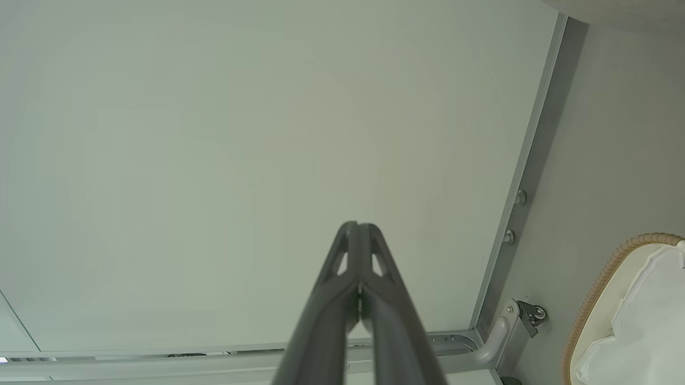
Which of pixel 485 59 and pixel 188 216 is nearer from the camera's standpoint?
pixel 485 59

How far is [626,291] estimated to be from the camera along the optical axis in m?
0.394

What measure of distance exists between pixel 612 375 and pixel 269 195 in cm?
62.6

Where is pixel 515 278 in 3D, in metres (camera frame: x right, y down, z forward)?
(0.437, 0.219, 0.826)

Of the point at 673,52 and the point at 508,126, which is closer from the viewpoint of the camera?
the point at 673,52

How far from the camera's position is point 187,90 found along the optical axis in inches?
23.07

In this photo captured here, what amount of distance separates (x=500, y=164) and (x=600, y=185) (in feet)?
0.587

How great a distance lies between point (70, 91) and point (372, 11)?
52.6 centimetres

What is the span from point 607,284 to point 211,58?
663 millimetres

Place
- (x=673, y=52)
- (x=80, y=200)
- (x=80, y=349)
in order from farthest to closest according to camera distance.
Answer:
(x=80, y=349) > (x=80, y=200) > (x=673, y=52)

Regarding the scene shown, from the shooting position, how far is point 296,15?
1.798 feet

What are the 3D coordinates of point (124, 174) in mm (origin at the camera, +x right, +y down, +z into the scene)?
(-415, -34, 640)

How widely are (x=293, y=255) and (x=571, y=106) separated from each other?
2.118ft

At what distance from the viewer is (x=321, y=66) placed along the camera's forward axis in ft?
1.921

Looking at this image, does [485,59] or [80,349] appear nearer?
[485,59]

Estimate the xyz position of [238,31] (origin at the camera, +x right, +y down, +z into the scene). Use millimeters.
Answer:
(-169, -262, 552)

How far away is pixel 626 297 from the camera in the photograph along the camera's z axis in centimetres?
39.5

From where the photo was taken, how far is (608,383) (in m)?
0.426

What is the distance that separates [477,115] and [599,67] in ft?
0.691

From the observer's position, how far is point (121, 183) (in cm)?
64.7

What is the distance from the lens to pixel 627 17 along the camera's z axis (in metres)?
0.240

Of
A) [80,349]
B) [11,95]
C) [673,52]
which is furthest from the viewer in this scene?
[80,349]

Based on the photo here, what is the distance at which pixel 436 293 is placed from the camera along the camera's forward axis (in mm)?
851
